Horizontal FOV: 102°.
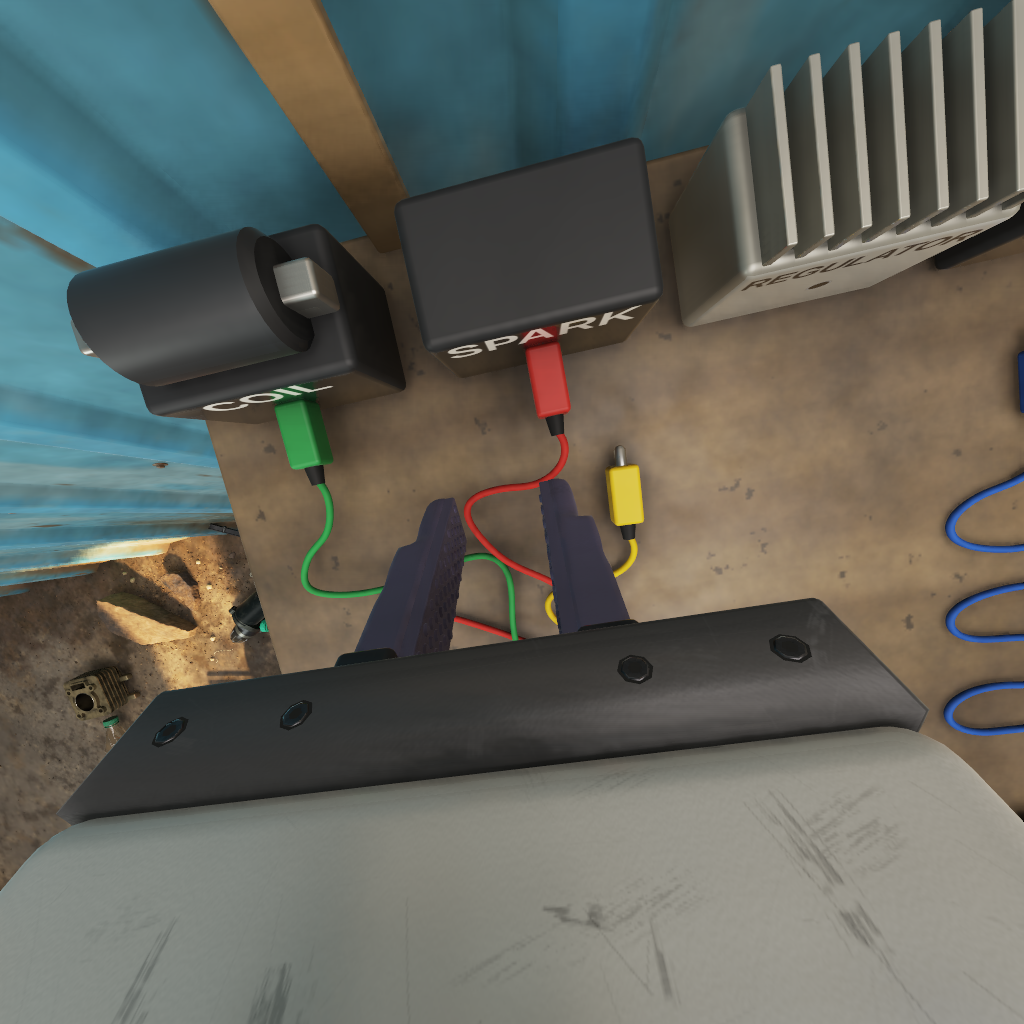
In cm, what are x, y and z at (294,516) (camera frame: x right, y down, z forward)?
(-11.5, 0.2, 21.6)

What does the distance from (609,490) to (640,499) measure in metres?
0.015

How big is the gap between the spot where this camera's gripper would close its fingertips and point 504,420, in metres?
0.067

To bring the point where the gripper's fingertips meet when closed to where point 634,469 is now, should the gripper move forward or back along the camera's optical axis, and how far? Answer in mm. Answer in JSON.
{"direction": "forward", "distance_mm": 35}

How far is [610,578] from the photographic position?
93 mm

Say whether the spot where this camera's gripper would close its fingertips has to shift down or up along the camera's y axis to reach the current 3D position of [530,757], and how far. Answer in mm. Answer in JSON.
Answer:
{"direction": "down", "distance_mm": 29}

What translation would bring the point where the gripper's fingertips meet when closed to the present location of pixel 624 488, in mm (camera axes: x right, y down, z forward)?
(56, -11, 36)

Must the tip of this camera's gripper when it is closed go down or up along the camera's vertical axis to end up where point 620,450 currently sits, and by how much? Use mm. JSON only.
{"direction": "up", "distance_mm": 29}

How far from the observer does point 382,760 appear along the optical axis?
0.172 feet

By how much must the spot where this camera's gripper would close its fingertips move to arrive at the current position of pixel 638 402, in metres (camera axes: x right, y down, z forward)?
(0.065, -0.053, 0.044)

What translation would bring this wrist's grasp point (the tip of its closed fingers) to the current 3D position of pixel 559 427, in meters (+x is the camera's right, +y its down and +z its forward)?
(0.024, -0.035, 0.016)

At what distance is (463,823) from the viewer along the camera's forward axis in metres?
0.044

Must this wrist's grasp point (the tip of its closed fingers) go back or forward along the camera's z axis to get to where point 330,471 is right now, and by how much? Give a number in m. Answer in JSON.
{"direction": "forward", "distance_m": 0.059}

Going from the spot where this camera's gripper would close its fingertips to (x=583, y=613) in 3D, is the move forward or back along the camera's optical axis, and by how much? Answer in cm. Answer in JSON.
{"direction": "back", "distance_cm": 6.8}

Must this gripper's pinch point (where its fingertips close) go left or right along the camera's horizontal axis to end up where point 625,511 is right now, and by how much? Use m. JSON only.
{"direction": "right", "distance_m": 0.057}

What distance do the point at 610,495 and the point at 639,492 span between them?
0.52 inches

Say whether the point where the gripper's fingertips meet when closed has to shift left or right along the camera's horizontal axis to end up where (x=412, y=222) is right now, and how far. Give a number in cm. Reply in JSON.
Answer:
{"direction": "left", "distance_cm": 2.9}

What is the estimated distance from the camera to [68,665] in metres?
1.232

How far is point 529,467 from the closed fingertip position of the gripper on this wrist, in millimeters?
58

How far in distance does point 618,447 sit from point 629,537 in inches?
1.71
